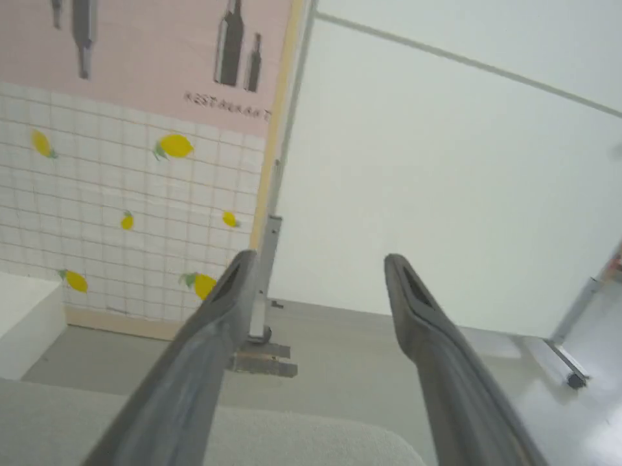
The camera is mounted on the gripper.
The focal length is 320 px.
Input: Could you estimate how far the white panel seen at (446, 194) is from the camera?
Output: Roughly 0.942 meters from the viewpoint.
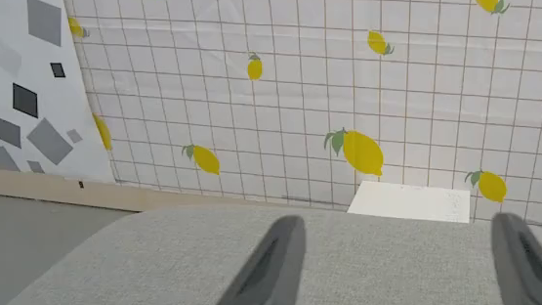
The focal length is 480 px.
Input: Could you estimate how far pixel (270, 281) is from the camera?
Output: Roughly 0.100 meters from the viewpoint.
